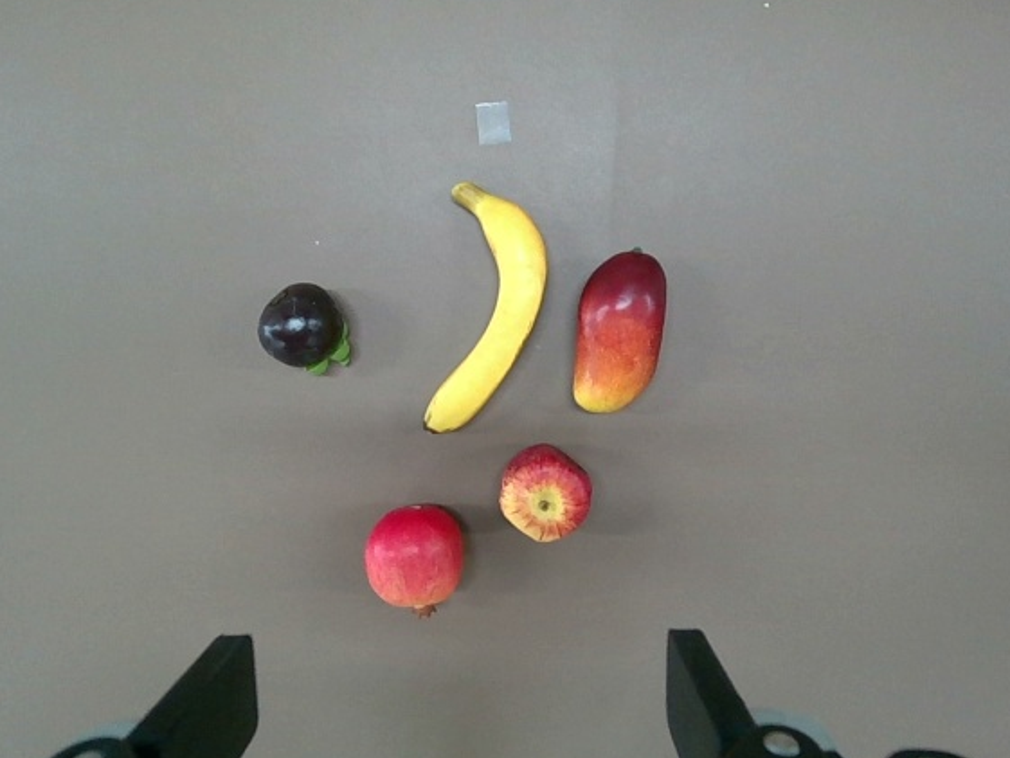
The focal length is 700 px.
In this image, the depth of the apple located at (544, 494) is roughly 20.0in.
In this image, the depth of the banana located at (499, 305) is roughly 20.4in.
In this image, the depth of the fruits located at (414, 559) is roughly 20.4in.
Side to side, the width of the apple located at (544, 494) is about 2.7in.
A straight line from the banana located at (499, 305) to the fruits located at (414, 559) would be 7.8in long.
